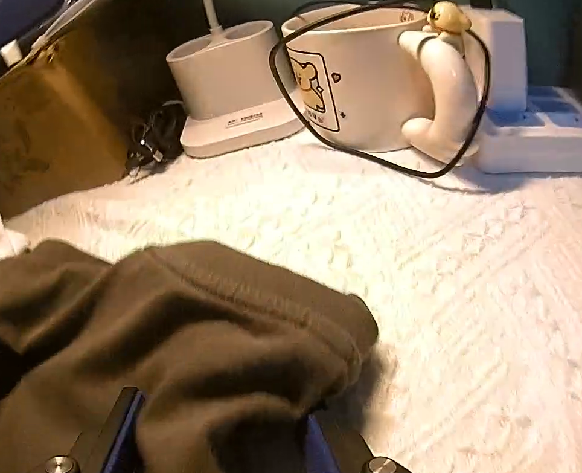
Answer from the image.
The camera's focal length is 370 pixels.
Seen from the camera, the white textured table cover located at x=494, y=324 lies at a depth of 12.7 cm.
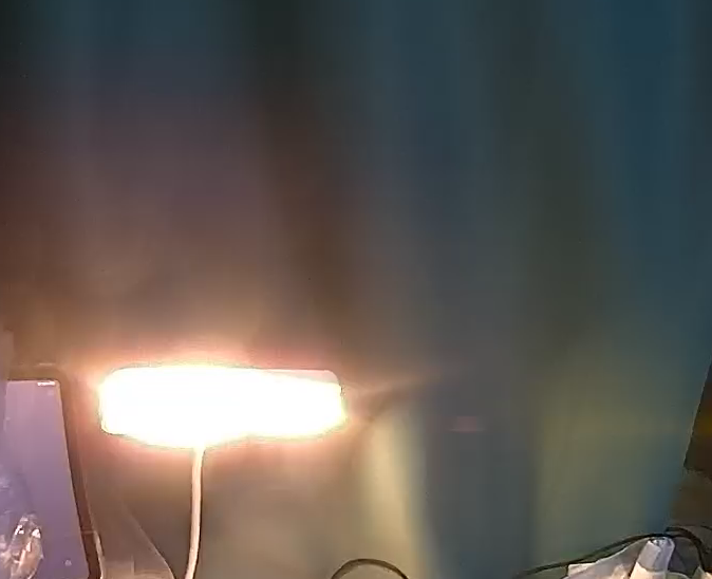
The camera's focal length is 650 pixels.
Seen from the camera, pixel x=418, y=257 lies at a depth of 45.1 cm.
